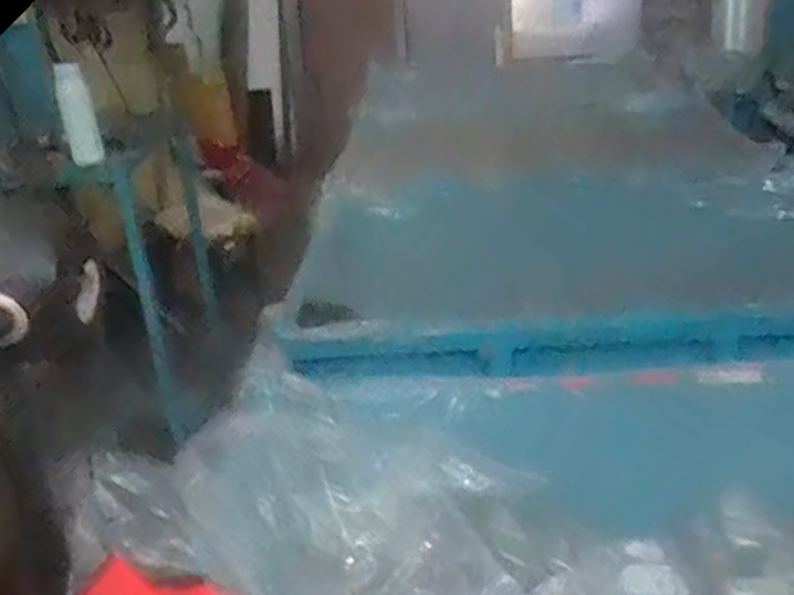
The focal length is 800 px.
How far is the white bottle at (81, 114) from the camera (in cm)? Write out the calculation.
Opposite edges: (64, 62), (90, 166)
Physical span ≈ 23.1 cm
Span in pixels = √((90 − 64)² + (166 − 62)²) = 107 px
Depth = focal length × physical span ÷ span in pixels = 800 × 23.1 ÷ 107 = 172.7 cm
